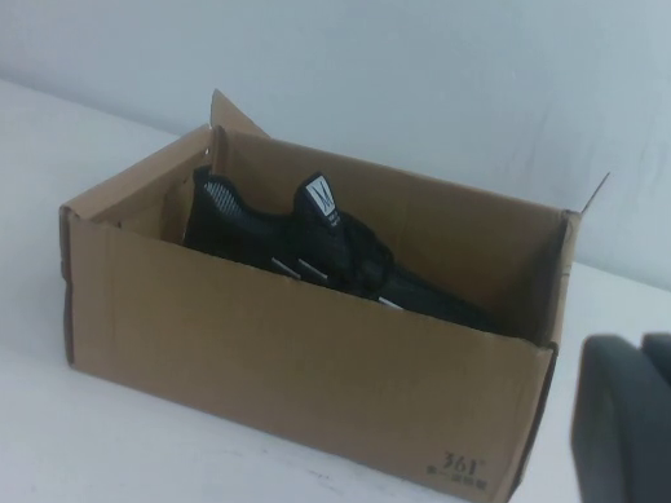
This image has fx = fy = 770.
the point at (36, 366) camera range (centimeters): 55.4
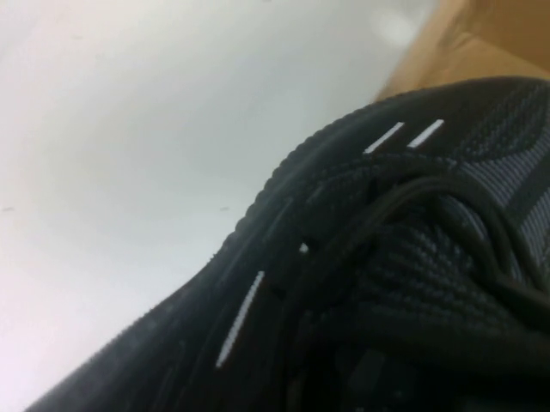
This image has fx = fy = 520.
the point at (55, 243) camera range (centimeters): 40.6
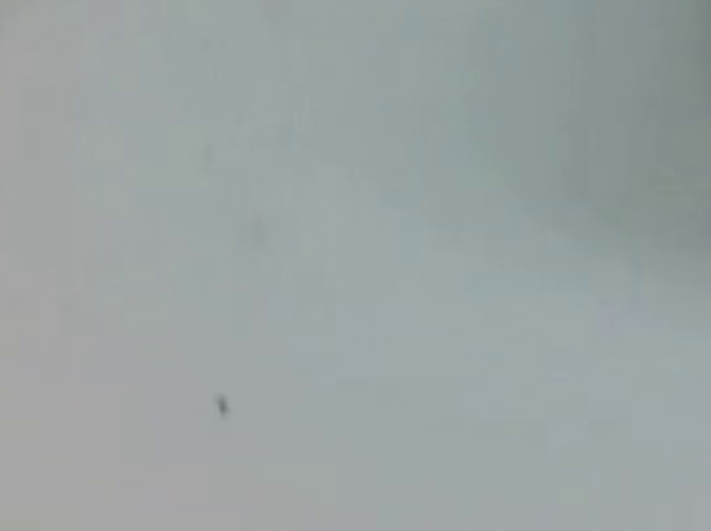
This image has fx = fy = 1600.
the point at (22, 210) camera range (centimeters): 43.3
